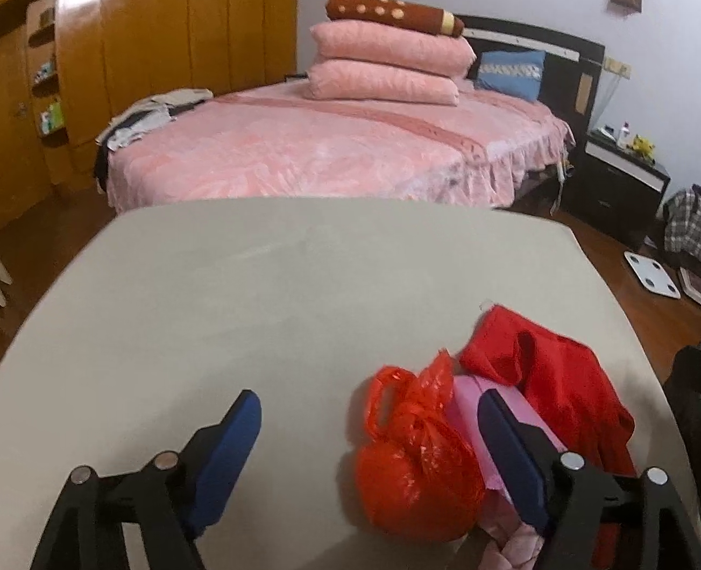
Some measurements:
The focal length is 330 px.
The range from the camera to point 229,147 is 26.8 in.
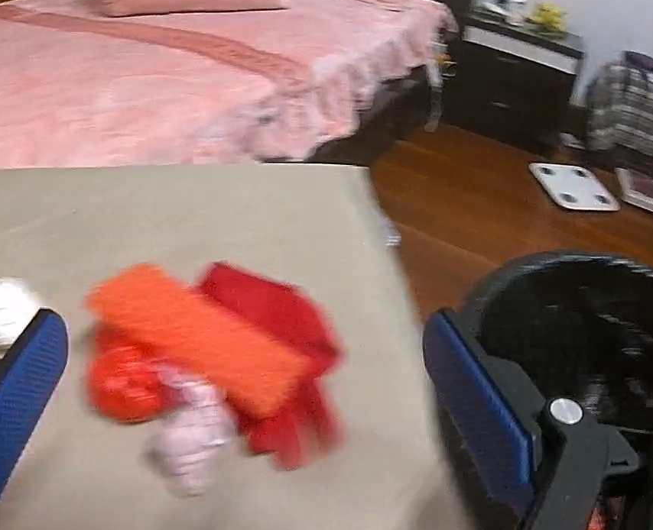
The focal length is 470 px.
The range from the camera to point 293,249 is 16.3 in.
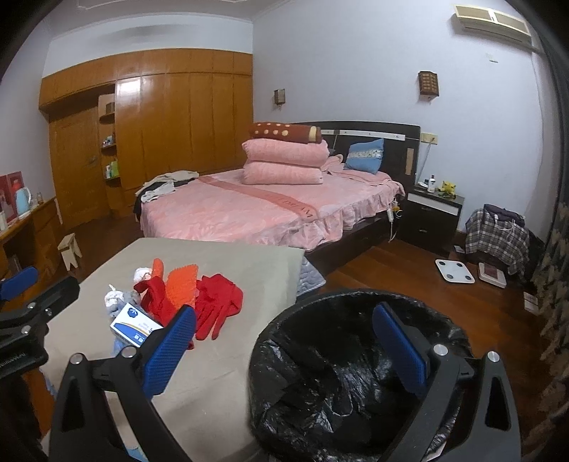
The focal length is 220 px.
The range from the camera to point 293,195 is 51.1 in.
